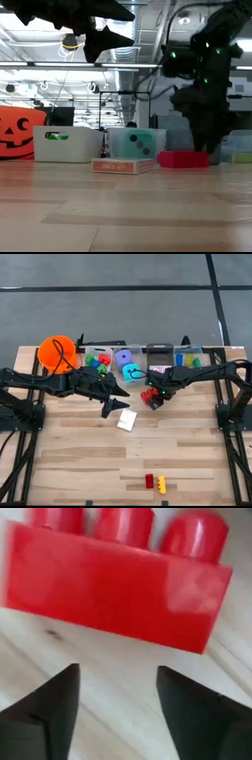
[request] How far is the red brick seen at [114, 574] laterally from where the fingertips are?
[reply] left 0.4 cm
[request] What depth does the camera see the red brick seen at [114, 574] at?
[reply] roughly 8.9 cm
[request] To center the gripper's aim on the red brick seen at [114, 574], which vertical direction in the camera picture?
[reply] up
